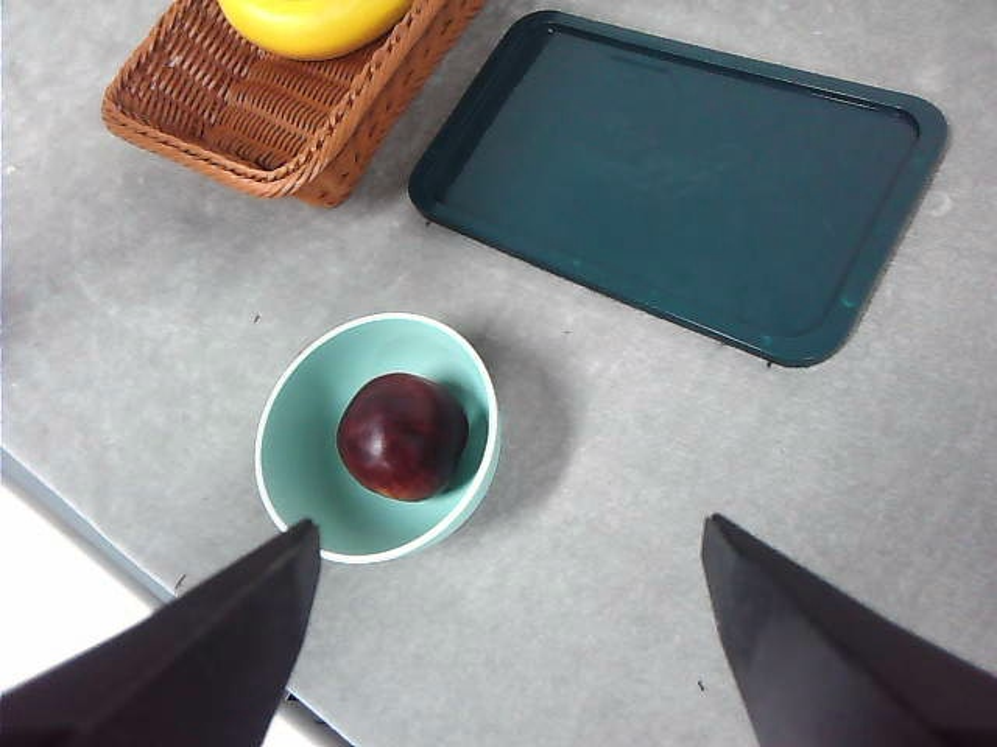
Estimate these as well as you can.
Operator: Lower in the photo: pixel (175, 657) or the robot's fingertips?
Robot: In the photo, pixel (175, 657) appears lower than the robot's fingertips.
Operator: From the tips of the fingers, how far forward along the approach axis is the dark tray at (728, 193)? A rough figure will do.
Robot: About 29 cm, forward only.
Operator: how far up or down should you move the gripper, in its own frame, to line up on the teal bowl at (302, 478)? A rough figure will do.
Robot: Go 11 cm down.
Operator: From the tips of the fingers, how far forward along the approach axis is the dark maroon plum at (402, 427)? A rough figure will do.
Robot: About 19 cm, forward only.
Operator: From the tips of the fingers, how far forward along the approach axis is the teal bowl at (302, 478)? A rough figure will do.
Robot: About 21 cm, forward only.
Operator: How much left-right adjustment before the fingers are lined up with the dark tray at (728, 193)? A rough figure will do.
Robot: 12 cm right or so.
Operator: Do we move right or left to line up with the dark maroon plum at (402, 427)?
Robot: I'm going with left.
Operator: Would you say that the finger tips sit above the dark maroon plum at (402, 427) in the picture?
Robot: No.
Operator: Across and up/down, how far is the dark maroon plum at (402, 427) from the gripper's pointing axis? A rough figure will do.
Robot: It's 5 cm left and 7 cm down.
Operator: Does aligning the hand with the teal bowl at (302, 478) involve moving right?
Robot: No.
